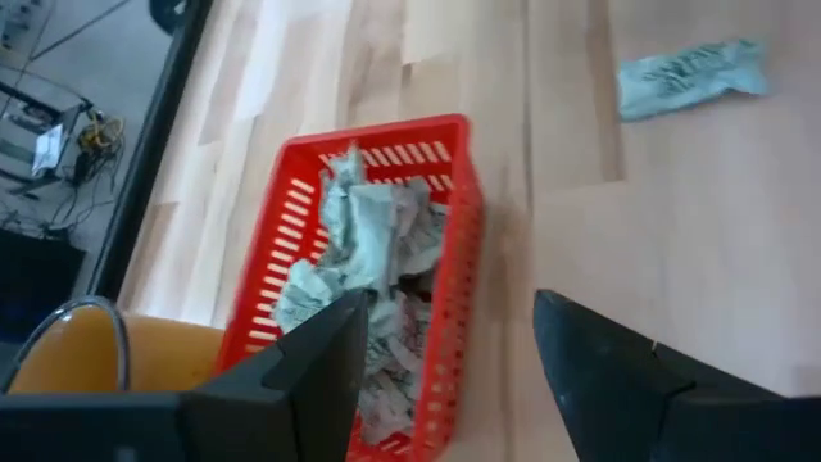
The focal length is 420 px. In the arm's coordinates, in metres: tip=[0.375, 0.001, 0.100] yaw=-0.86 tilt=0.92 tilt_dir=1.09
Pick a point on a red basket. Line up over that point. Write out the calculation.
Red basket: at (414, 148)
Going straight down, the gripper lands at: (530, 366)
Error right in the image ~ -0.032 m
Error up in the image ~ 0.096 m
Image right, in the arm's axes = (cos(yaw), sin(yaw)) = (cos(-0.86), sin(-0.86)) = (0.652, -0.758)
Image up, in the arm's axes = (-sin(yaw), cos(yaw)) = (0.758, 0.652)
Move = error right * image right + error up * image up = -0.032 * (0.652, -0.758) + 0.096 * (0.758, 0.652) = (0.052, 0.087) m
Target = tip + move = (0.375, 0.001) + (0.052, 0.087) = (0.427, 0.088) m
Distance to move = sqrt(0.052**2 + 0.087**2) = 0.101 m
Lined up to begin with (within 0.02 m)? 0.101 >= 0.02, so no
